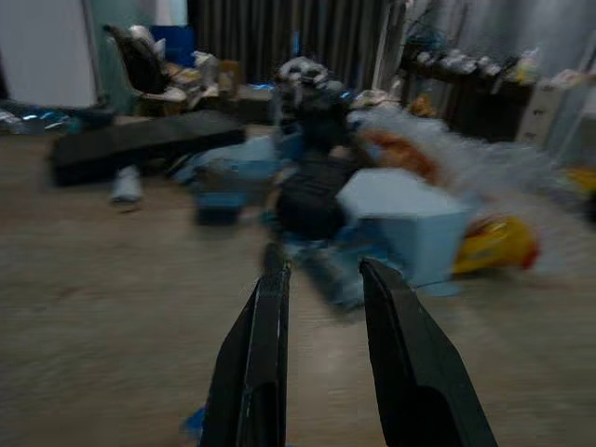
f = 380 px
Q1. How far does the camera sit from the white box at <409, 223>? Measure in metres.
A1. 0.292

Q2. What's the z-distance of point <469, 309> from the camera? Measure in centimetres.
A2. 27.8

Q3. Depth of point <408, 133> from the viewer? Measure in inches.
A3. 19.6

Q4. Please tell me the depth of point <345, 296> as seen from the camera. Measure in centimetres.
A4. 27.6

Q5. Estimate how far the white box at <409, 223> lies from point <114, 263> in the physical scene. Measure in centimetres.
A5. 22.8

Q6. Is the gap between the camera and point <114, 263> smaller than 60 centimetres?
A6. Yes

